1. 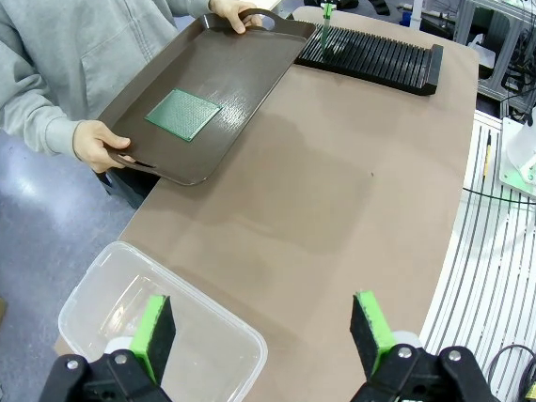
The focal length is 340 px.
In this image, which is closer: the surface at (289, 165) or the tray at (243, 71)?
The tray at (243, 71).
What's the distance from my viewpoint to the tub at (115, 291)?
Approximately 0.569 m.
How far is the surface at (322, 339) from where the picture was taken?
Approximately 0.513 m.
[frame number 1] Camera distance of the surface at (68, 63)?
Approximately 0.541 m.
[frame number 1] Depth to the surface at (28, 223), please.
Approximately 1.772 m.
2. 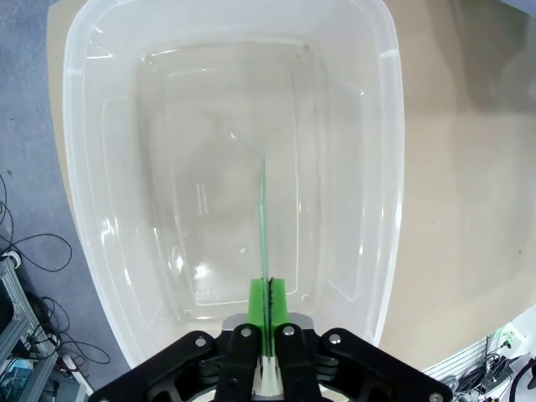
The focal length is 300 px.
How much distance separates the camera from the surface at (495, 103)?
Approximately 0.298 m.
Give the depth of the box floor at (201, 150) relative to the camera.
Approximately 0.259 m.
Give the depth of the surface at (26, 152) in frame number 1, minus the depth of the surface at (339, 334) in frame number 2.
1.978 m.
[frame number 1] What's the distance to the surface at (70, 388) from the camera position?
Approximately 0.077 m.
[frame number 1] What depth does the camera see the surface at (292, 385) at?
Approximately 0.481 m.
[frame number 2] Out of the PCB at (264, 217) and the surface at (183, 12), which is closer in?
The surface at (183, 12).
